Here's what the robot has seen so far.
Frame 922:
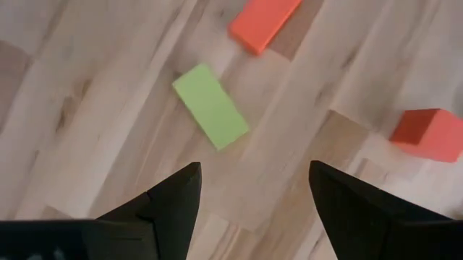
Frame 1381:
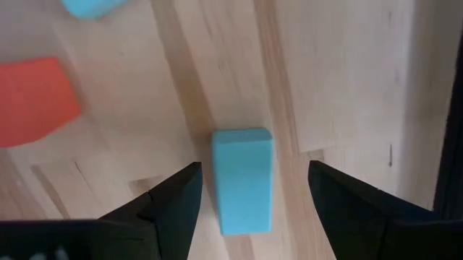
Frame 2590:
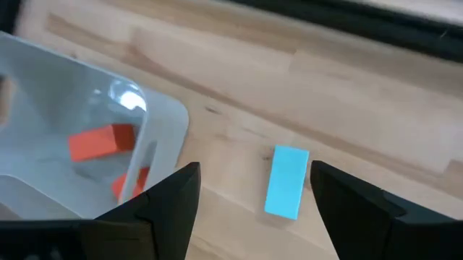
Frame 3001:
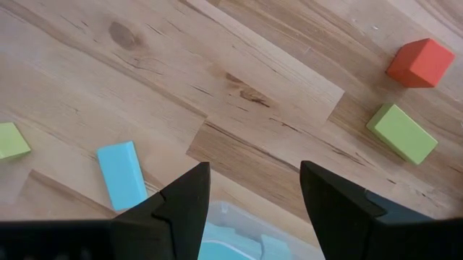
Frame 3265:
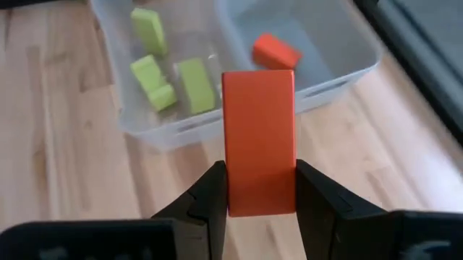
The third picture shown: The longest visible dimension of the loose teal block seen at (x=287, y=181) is 0.061 metres.
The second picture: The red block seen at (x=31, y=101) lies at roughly 0.088 metres from the camera.
